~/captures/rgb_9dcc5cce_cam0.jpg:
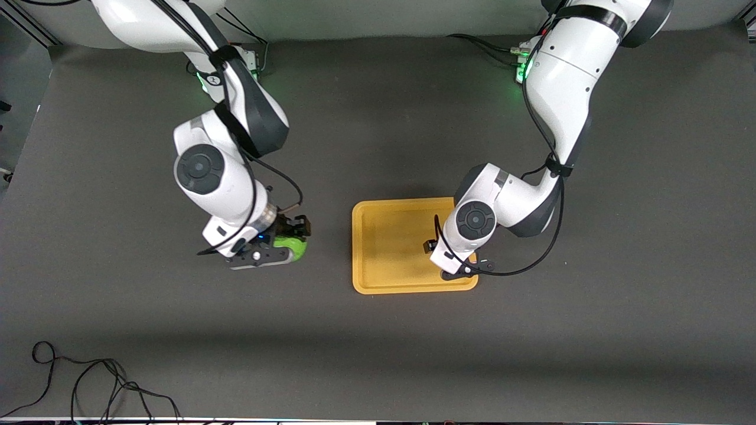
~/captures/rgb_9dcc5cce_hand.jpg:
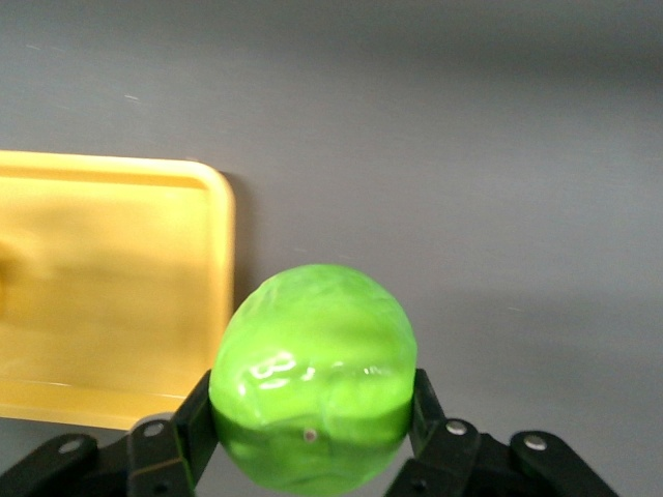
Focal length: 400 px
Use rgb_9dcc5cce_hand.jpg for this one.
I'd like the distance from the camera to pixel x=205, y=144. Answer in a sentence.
Pixel x=205, y=144 sits 37.1cm from the camera.
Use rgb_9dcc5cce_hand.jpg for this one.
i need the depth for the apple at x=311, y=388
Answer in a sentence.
The apple at x=311, y=388 has a depth from the camera of 12.6cm.
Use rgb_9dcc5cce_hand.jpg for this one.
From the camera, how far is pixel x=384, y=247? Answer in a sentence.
Pixel x=384, y=247 is at a depth of 37.3cm.
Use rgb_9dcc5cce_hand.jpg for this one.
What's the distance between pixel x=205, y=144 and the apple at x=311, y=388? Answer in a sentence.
distance from pixel x=205, y=144 to the apple at x=311, y=388 is roughly 30.5cm
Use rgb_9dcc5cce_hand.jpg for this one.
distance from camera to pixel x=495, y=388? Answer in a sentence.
Measured from the camera, pixel x=495, y=388 is 38.5cm away.
